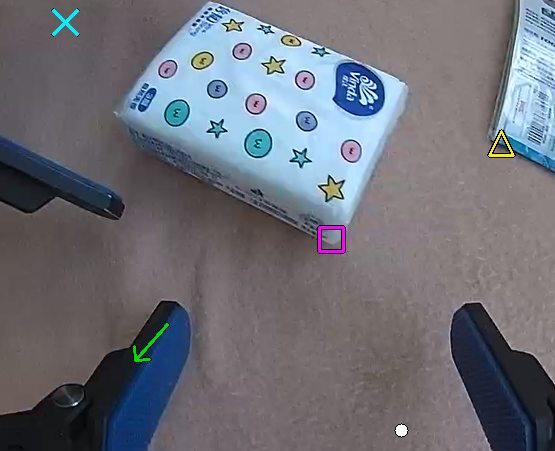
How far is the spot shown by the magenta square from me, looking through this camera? I'd say 4.9 inches.
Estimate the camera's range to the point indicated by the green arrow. The depth is 3.5 inches.
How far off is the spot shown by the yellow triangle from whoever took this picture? Depth: 5.7 inches.
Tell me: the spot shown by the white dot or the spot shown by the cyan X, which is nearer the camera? The spot shown by the white dot is nearer.
